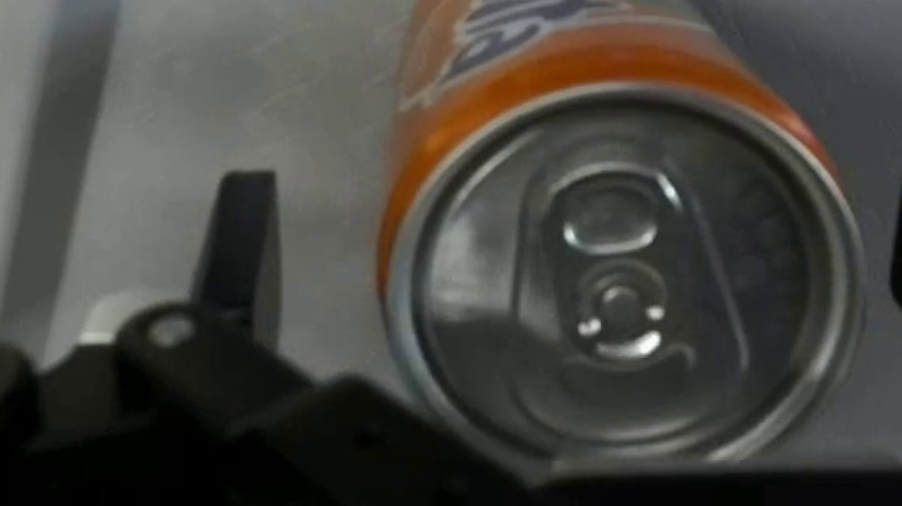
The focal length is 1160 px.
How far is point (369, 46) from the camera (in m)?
0.228
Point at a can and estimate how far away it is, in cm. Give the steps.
Pixel: (623, 278)
Endpoints: (388, 193), (841, 193)
Apparent span = 841 - 388 = 453 px
Real span ≈ 5.5 cm
Distance = focal length * real span / apparent span = 1160 * 5.5 / 453 = 14.1 cm
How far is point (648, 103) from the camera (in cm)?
14.0
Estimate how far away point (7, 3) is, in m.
0.211
